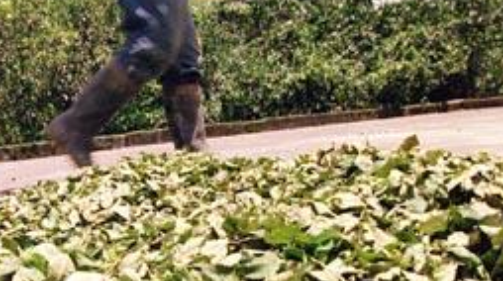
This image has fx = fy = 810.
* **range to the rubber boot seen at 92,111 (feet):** 9.3
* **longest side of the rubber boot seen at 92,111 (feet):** 1.1
